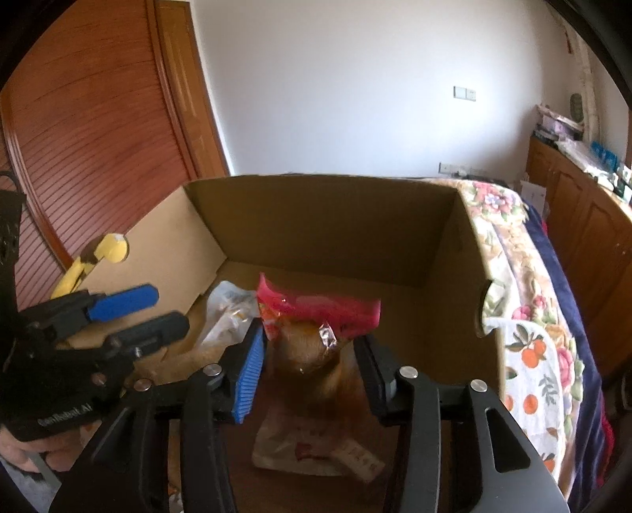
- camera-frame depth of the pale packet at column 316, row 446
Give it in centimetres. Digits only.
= 14.4
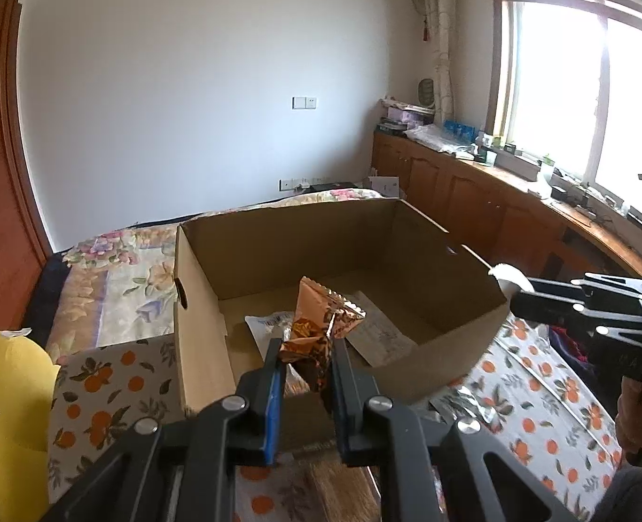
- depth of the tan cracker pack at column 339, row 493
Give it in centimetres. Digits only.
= 17.7
